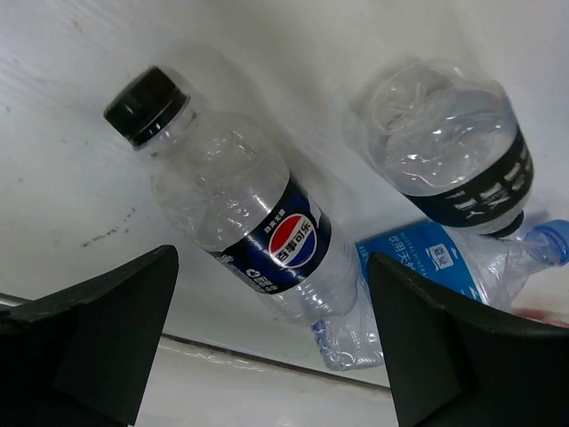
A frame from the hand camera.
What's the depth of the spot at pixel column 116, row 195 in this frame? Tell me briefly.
Depth: 0.189 m.
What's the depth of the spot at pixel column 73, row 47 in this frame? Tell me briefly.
Depth: 0.148 m.
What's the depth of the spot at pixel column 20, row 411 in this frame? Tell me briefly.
Depth: 0.067 m.
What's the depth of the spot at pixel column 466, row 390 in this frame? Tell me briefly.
Depth: 0.069 m.
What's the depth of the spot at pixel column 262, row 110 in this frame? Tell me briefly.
Depth: 0.182 m.
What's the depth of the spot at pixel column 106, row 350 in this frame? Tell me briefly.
Depth: 0.093 m.
